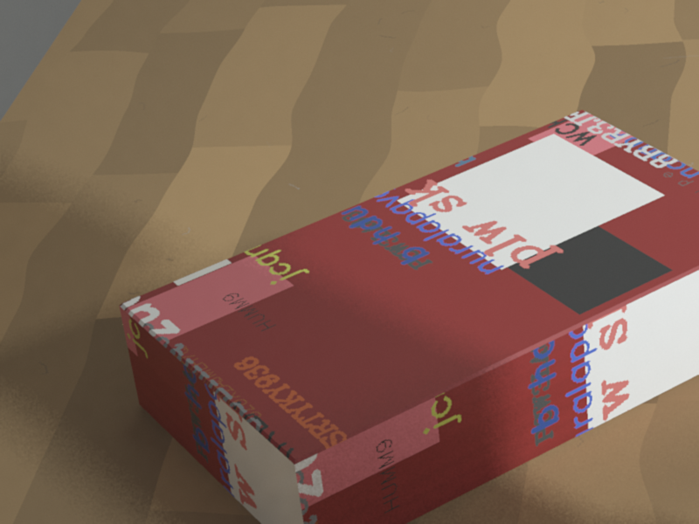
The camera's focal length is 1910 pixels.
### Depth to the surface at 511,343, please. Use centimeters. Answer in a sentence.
The surface at 511,343 appears at a camera distance of 48.8 cm.

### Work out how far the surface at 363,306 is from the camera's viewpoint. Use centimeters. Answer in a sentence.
The surface at 363,306 sits 51.0 cm from the camera.

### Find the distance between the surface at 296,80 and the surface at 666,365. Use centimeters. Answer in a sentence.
Between the surface at 296,80 and the surface at 666,365, the distance is 24.0 cm.

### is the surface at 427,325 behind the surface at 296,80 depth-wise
no

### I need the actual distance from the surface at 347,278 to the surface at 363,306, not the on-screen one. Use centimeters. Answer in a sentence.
The distance of the surface at 347,278 from the surface at 363,306 is about 1.6 cm.

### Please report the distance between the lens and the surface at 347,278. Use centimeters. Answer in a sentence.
From the lens, the surface at 347,278 is about 52.3 cm away.

